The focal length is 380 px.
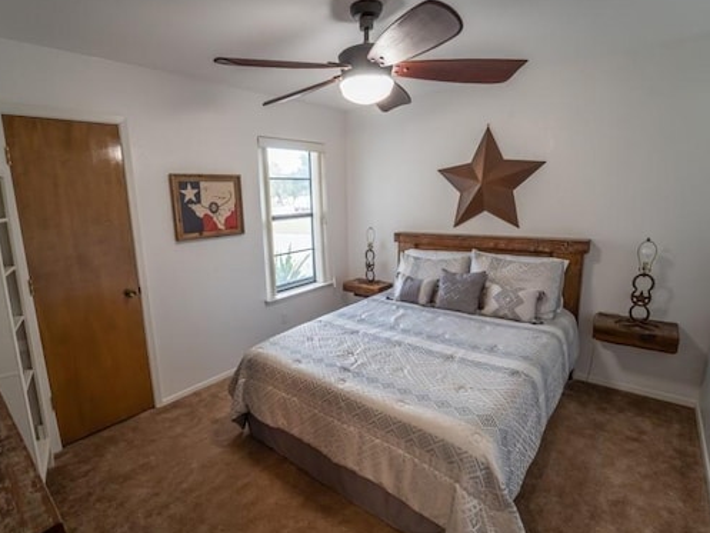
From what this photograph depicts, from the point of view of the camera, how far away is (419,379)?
199 cm

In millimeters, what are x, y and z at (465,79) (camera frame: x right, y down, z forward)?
(587, -1022, 2114)

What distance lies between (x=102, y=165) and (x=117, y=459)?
1.87 meters

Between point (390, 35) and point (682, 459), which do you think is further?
point (682, 459)

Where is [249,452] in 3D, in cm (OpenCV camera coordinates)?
(-67, 116, 233)

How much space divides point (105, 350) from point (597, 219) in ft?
12.2

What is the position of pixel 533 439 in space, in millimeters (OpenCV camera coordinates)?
(841, 825, 1916)

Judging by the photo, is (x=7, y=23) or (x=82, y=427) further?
(x=82, y=427)

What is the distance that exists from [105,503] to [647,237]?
3806 millimetres

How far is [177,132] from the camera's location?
270cm

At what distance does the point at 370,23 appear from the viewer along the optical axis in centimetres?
187

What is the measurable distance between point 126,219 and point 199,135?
2.82ft

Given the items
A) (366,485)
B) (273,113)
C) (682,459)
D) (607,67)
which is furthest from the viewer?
(273,113)

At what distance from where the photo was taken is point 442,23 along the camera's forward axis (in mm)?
1414

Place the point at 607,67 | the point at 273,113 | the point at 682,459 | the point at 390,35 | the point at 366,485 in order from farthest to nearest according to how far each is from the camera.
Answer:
1. the point at 273,113
2. the point at 607,67
3. the point at 682,459
4. the point at 366,485
5. the point at 390,35

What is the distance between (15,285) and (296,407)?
1.81 metres

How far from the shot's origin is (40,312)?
216cm

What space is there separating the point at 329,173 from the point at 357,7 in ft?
7.65

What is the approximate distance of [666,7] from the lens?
2.12 metres

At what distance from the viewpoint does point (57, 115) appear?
210cm

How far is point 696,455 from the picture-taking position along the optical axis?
2.41 meters

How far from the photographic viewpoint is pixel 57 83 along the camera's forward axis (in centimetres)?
210

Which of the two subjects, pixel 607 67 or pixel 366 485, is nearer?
pixel 366 485
